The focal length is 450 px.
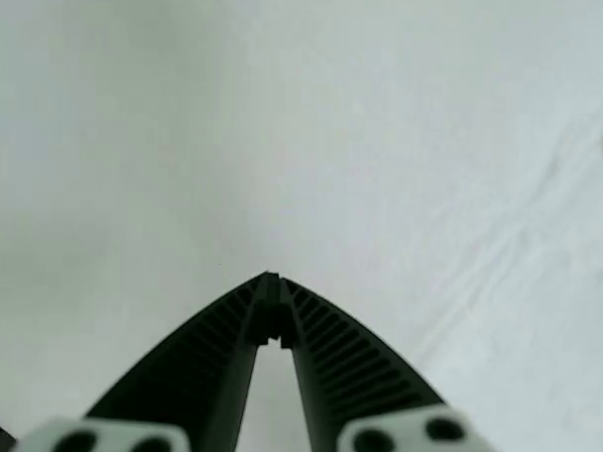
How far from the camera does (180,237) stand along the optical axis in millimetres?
268

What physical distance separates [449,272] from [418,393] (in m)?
0.179

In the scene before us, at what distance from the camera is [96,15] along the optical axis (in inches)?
10.48

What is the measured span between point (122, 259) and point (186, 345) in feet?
0.625

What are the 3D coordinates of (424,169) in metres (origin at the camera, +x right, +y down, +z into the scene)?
(0.070, -0.032, 0.253)

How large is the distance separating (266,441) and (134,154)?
0.188m

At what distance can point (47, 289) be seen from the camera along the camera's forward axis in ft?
0.907

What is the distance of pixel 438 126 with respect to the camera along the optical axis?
251 millimetres

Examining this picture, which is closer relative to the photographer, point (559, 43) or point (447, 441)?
point (447, 441)

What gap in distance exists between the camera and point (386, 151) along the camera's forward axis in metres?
0.254

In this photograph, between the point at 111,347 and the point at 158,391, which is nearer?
the point at 158,391

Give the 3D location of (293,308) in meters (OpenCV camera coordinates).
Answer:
(-0.002, 0.021, 0.115)

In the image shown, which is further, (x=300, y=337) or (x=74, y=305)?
(x=74, y=305)

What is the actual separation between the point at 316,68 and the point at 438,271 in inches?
5.29

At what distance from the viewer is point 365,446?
0.245ft

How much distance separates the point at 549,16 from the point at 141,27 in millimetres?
228

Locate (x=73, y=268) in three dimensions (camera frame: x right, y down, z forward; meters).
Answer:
(-0.139, 0.026, 0.274)

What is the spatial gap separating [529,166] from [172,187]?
0.203m

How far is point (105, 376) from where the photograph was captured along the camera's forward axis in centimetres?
27.5

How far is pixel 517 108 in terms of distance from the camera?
9.68 inches

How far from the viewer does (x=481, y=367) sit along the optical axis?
0.255 meters

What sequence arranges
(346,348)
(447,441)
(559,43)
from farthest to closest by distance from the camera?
1. (559,43)
2. (346,348)
3. (447,441)

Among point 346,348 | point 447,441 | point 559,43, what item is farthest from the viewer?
point 559,43
